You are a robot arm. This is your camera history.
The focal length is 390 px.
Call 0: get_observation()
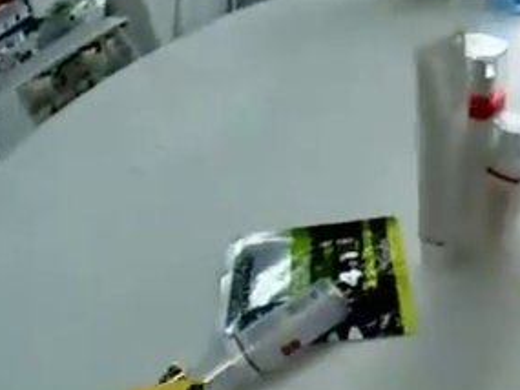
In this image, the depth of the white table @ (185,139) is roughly 569mm.
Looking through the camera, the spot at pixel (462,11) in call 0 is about 737mm away.
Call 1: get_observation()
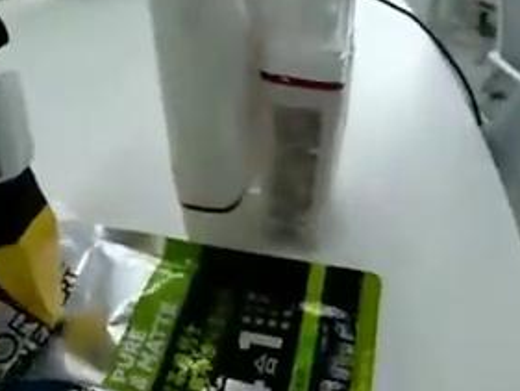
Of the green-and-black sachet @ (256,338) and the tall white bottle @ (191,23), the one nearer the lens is the tall white bottle.
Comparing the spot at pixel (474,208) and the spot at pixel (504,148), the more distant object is the spot at pixel (504,148).
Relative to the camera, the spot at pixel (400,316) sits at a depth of 153mm.
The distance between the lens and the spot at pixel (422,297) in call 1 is 160mm.
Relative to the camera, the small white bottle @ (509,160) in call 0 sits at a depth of 217mm.
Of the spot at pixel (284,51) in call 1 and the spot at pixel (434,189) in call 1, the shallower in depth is the spot at pixel (284,51) in call 1.
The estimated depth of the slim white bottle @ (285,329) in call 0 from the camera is 254mm.
